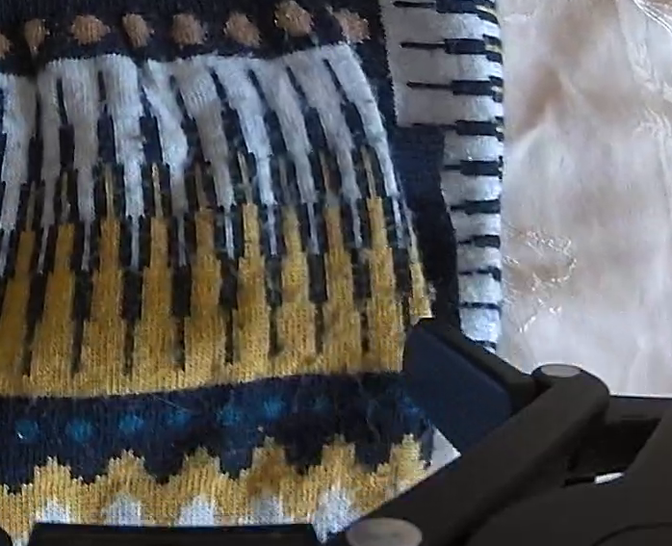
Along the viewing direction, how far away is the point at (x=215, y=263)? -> 6.5in
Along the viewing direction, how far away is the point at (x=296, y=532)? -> 2.5in
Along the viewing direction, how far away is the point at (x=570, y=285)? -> 8.7in
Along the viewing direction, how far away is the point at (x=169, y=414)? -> 6.2in
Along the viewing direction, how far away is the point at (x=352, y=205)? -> 7.0in
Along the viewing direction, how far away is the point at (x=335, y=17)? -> 7.7in
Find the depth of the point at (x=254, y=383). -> 6.4in
